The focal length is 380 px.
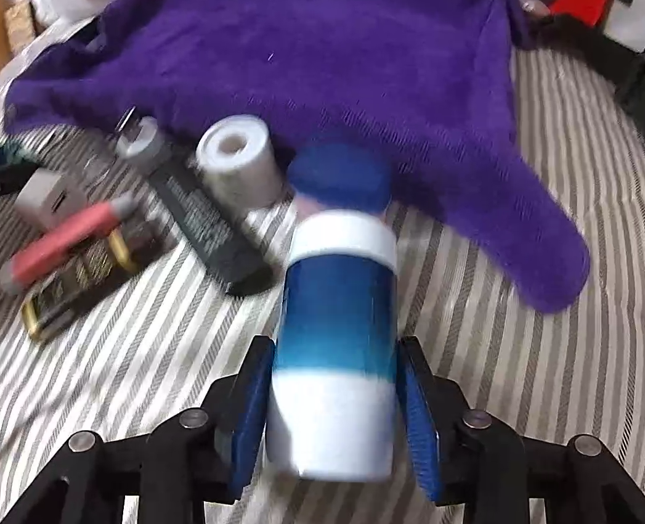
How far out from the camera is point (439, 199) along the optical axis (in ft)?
0.458

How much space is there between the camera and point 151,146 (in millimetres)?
160

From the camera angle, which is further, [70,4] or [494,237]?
[70,4]

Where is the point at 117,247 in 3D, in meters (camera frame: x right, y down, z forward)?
(-0.088, -0.006, 0.146)

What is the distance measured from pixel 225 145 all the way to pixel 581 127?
0.201m

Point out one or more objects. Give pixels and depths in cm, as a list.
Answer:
- purple towel (327,66): 20.5 cm
- blue bottle (336,343): 9.5 cm

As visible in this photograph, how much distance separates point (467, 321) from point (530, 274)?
0.030m

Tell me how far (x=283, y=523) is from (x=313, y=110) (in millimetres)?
145

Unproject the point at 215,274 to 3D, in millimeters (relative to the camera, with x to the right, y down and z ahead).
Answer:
(-40, 5, 138)

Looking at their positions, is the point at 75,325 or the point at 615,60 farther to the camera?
the point at 615,60

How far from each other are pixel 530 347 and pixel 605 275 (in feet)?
0.181

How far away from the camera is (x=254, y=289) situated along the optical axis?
141 mm

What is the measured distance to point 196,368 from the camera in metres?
0.128

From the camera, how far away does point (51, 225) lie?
0.152 m

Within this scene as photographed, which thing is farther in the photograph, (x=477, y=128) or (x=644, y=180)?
(x=644, y=180)

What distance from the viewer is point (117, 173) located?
18.1cm

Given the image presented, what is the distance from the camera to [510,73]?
0.150 m

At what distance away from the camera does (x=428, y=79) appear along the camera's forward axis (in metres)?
0.193
